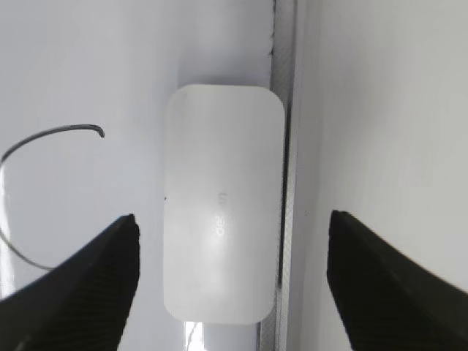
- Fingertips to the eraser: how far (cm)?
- About 8.5 cm.
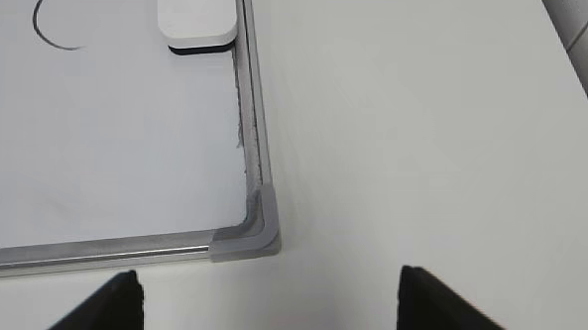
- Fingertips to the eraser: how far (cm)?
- About 31.7 cm.
